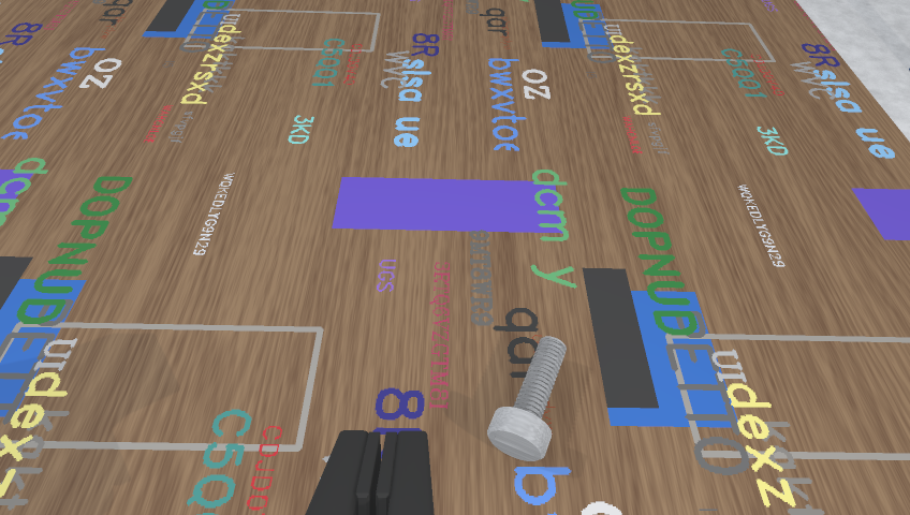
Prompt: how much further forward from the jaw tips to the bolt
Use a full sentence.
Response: In the pointing direction, the distance still to close between the jaws and the bolt is 85 mm.

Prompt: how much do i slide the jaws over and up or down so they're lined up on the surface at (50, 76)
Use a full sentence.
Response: Centering the claw on the surface at (50, 76) means moving it 244 mm left and 90 mm up.

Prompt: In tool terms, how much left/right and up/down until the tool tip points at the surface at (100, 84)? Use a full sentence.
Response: The planar move that aligns the end effector with the surface at (100, 84) is 209 mm left and 85 mm up.

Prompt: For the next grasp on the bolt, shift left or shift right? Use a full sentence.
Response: Relative to the end effector, the bolt falls on the right.

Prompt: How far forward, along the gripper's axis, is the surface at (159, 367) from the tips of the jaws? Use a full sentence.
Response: Counting only the direction the gripper points, the surface at (159, 367) is ahead of the jaw tips by 127 mm.

